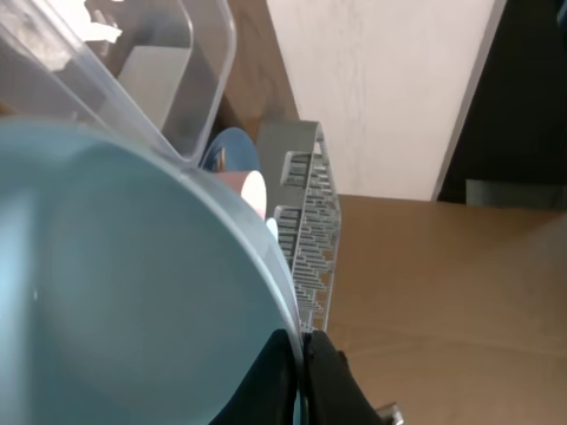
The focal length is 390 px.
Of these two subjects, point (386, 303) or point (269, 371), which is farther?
point (386, 303)

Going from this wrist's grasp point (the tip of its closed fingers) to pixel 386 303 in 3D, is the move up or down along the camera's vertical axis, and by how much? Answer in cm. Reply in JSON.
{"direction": "down", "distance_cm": 24.7}

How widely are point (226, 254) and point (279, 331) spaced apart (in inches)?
1.31

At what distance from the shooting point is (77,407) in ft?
0.438

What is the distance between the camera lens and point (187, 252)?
12.0 cm

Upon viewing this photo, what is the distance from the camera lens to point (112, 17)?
0.299 meters

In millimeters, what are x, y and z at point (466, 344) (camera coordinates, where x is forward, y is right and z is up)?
(1088, 530, -382)

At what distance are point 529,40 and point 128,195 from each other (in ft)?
2.745

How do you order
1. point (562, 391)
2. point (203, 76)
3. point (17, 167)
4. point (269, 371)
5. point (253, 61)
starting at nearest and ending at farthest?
point (269, 371) → point (17, 167) → point (203, 76) → point (253, 61) → point (562, 391)

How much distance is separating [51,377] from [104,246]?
5.1 centimetres

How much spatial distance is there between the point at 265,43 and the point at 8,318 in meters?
0.607

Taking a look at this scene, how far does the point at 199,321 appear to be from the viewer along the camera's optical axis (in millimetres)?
128

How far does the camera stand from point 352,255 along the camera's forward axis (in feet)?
4.051

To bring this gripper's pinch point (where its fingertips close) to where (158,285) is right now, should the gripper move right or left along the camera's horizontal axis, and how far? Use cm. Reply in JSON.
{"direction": "left", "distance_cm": 4.4}

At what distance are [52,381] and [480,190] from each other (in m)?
1.320

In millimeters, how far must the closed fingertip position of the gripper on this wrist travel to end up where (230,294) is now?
32

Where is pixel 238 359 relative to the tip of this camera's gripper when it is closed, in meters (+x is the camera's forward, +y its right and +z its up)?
(0.031, -0.017, -0.014)

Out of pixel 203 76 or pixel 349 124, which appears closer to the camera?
pixel 203 76

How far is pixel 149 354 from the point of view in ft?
0.452

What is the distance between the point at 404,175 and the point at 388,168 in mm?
59

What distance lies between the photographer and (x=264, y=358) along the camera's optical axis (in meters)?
0.077

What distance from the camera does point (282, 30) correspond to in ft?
2.190

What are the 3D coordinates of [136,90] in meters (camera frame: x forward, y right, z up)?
(0.294, -0.111, 0.093)

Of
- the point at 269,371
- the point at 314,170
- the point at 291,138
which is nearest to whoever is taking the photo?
the point at 269,371

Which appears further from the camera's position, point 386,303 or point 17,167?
point 386,303

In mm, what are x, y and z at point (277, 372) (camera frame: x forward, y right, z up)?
(72, -1, -30)

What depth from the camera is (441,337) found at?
1.108 meters
